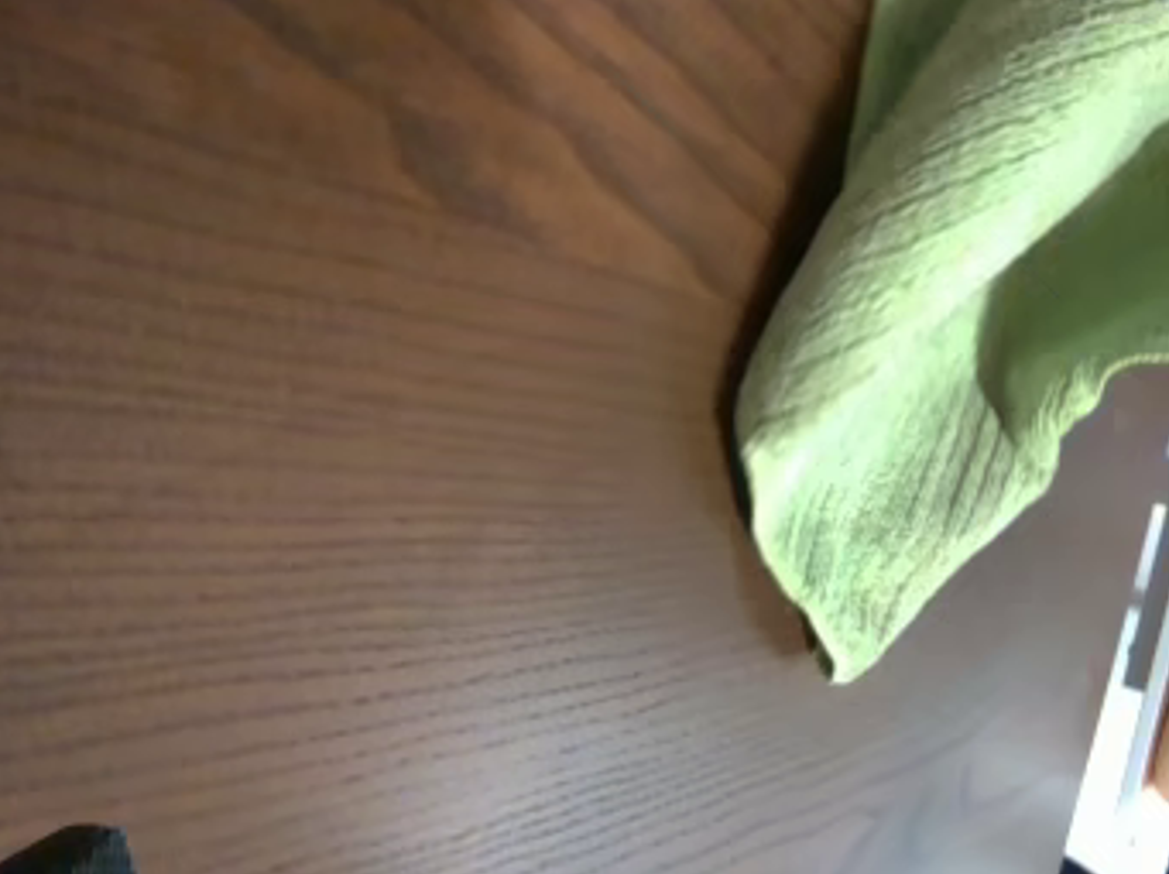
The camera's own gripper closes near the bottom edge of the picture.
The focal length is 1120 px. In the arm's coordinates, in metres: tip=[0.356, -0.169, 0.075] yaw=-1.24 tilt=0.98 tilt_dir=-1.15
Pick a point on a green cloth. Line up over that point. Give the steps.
Green cloth: at (1157, 203)
Spot straight below the gripper: (54, 597)
Gap right in the image: about 0.329 m
Gap up in the image: about 0.018 m
Image right, in the arm's axes = (cos(yaw), sin(yaw)) = (cos(-1.24), sin(-1.24)) = (0.325, -0.946)
Image up, in the arm's axes = (-sin(yaw), cos(yaw)) = (0.946, 0.325)
Move = gap right * image right + gap up * image up = 0.329 * (0.325, -0.946) + 0.018 * (0.946, 0.325) = (0.124, -0.305) m
Target = tip + move = (0.356, -0.169) + (0.124, -0.305) = (0.480, -0.474) m
Distance to move = sqrt(0.124^2 + (-0.305)^2) = 0.329 m
Already lined up (within 0.02 m)? 0.329 >= 0.02, so no
